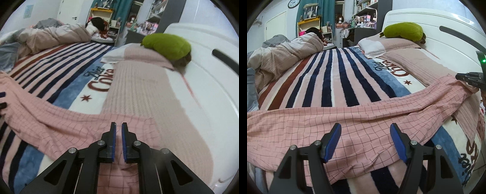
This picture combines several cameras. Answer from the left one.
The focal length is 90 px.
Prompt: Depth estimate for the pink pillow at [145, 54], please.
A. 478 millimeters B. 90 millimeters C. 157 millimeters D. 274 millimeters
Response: A

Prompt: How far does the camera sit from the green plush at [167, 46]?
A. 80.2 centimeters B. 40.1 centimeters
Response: B

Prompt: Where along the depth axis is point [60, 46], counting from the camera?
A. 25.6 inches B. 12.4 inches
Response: A

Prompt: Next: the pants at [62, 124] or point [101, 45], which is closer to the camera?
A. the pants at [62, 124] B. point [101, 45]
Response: A

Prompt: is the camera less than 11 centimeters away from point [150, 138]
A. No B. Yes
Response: A

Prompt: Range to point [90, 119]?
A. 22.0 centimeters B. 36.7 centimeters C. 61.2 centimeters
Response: A

